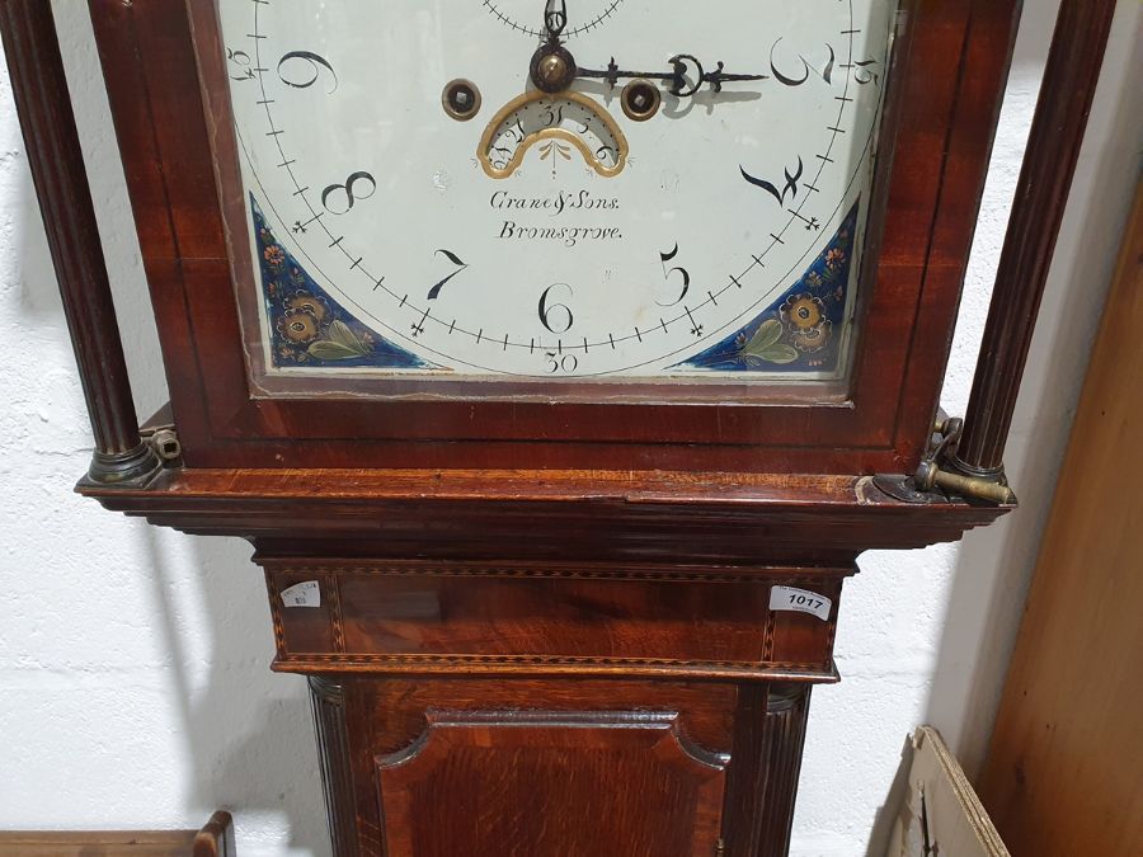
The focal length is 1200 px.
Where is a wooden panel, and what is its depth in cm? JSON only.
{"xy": [549, 616], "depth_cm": 73.5}
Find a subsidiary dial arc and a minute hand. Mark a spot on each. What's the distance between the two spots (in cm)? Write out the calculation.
Subsidiary dial arc: at (554, 128), depth ≈ 61.5 cm
Minute hand: at (675, 76), depth ≈ 60.2 cm
Offset in the image plane ≈ 6.5 cm
Depth offset = 61.5 - 60.2 = 1.3 cm
Distance = sqrt(offset in the image plane^2 + depth offset^2) = sqrt(6.5^2 + 1.3^2) = 6.6 cm
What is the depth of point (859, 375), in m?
0.646
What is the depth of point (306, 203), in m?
0.629
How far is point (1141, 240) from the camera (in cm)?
83.5
